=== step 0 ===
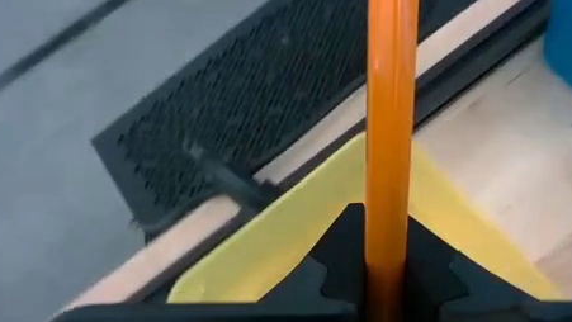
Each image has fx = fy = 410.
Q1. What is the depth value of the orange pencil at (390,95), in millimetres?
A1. The orange pencil at (390,95) lies at roughly 62 millimeters from the camera.

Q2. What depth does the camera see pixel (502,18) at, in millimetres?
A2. Pixel (502,18) lies at roughly 225 millimeters from the camera.

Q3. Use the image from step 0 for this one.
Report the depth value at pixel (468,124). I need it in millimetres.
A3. From where the picture was taken, pixel (468,124) is about 224 millimeters away.

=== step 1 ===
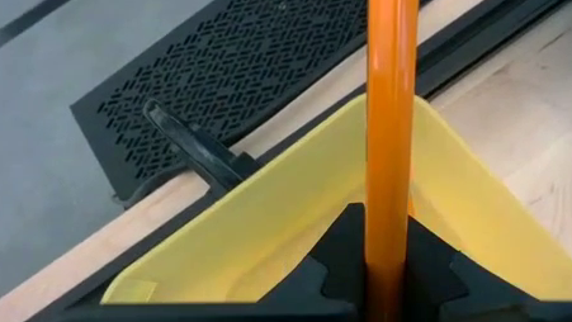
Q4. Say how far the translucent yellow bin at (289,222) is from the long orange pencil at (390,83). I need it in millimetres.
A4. Between the translucent yellow bin at (289,222) and the long orange pencil at (390,83), the distance is 124 millimeters.

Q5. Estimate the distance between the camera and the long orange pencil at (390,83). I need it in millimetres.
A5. Looking through the camera, the long orange pencil at (390,83) is about 61 millimeters away.

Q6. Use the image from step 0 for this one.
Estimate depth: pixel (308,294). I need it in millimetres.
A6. The camera sees pixel (308,294) at a depth of 61 millimeters.

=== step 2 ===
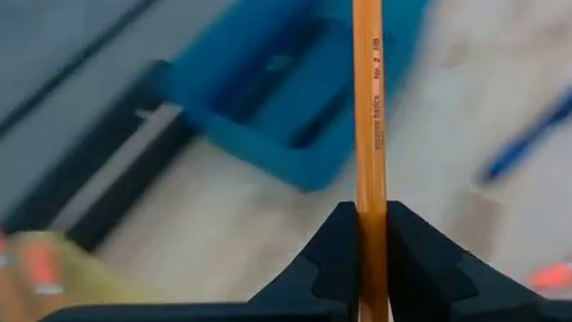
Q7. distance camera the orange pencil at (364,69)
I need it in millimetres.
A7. The estimated depth of the orange pencil at (364,69) from the camera is 93 millimeters.

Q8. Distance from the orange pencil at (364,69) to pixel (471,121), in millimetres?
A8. The real-world distance between pixel (471,121) and the orange pencil at (364,69) is approximately 229 millimeters.

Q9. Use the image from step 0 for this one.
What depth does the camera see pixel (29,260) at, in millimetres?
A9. Pixel (29,260) is at a depth of 1262 millimeters.

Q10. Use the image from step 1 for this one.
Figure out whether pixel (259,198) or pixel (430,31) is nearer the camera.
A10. Looking at pixel (430,31) and pixel (259,198), what sits nearer the lens is pixel (259,198).

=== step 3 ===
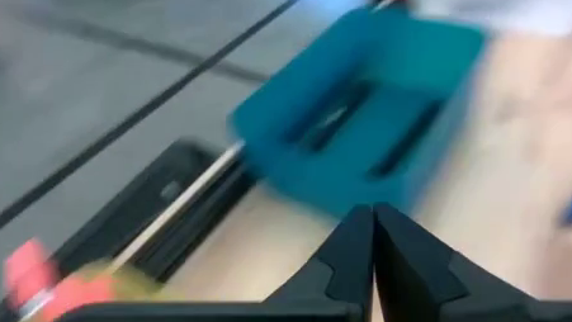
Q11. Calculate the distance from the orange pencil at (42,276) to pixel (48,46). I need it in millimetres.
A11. The distance from the orange pencil at (42,276) to pixel (48,46) is 2645 millimeters.

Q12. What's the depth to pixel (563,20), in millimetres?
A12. Relative to the camera, pixel (563,20) sits at a depth of 371 millimeters.

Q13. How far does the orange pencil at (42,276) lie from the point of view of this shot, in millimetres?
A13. The scene depth at the orange pencil at (42,276) is 191 millimeters.

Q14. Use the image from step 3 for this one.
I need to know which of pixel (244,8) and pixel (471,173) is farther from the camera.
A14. Between pixel (471,173) and pixel (244,8), the one that lies farther from the camera is pixel (244,8).

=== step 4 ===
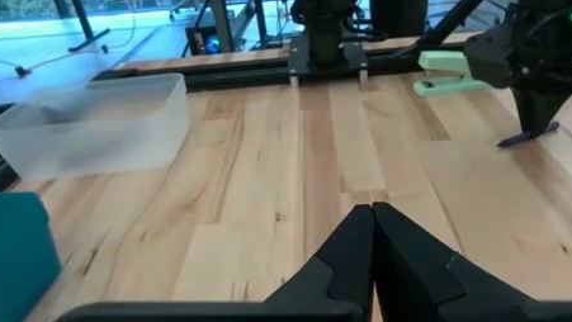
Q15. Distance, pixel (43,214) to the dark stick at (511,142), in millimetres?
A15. As the crow flies, pixel (43,214) to the dark stick at (511,142) is 438 millimeters.

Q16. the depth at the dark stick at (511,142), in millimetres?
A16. The dark stick at (511,142) sits 419 millimeters from the camera.

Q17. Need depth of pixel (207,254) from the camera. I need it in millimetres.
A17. Pixel (207,254) is at a depth of 344 millimeters.

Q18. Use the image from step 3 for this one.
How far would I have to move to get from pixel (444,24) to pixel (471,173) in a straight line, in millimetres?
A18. The actual distance between pixel (444,24) and pixel (471,173) is close to 121 millimeters.

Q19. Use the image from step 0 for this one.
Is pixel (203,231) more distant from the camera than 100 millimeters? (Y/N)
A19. Y

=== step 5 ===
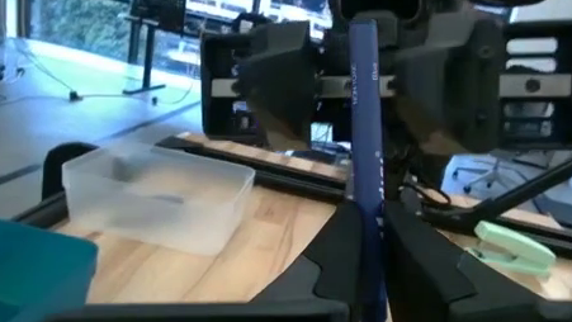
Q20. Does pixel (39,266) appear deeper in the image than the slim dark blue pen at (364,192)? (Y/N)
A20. Y

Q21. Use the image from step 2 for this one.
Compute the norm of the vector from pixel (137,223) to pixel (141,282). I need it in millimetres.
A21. Taking depth into account, pixel (137,223) and pixel (141,282) are 42 millimeters apart.

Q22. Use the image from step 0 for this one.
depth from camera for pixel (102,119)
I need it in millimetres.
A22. The depth of pixel (102,119) is 1358 millimeters.

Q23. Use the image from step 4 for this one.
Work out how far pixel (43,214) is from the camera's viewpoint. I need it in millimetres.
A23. The camera is separated from pixel (43,214) by 330 millimeters.

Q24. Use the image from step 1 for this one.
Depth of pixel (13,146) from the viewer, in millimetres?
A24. The z-distance from the camera to pixel (13,146) is 1324 millimeters.

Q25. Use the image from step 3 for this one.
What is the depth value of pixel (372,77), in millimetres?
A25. Pixel (372,77) is at a depth of 382 millimeters.

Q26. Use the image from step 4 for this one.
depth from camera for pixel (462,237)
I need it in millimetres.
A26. The estimated depth of pixel (462,237) from the camera is 318 millimeters.

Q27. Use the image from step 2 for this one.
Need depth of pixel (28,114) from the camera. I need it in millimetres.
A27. The camera's distance to pixel (28,114) comes out to 1541 millimeters.

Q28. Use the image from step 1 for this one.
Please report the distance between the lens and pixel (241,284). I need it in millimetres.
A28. The distance from the camera to pixel (241,284) is 187 millimeters.

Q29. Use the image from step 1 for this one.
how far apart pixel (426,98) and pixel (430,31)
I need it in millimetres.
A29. The distance separating pixel (426,98) and pixel (430,31) is roughly 36 millimeters.

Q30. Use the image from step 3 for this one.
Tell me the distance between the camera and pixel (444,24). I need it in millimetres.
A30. Looking through the camera, pixel (444,24) is about 313 millimeters away.

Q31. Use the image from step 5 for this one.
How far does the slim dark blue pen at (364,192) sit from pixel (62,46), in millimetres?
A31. The distance of pixel (62,46) from the slim dark blue pen at (364,192) is about 5067 millimeters.

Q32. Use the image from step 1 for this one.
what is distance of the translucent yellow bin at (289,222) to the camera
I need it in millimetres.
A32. The camera is separated from the translucent yellow bin at (289,222) by 178 millimeters.

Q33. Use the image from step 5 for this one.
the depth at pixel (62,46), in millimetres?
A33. From where the picture was taken, pixel (62,46) is about 4451 millimeters away.

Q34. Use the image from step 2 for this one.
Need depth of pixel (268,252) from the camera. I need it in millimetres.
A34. The camera sees pixel (268,252) at a depth of 265 millimeters.

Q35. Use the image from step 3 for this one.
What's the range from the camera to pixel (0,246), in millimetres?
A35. Seen from the camera, pixel (0,246) lies at a depth of 1407 millimeters.

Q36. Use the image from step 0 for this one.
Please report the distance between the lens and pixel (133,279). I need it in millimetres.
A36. Pixel (133,279) sits 251 millimeters from the camera.

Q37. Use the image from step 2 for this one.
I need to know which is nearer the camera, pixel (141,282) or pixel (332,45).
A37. Of the two, pixel (141,282) and pixel (332,45), the one nearest the camera is pixel (141,282).

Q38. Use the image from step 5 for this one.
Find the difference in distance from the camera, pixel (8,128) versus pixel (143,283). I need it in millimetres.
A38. The distance from the camera to pixel (8,128) exceeds that to pixel (143,283) by 2353 millimeters.

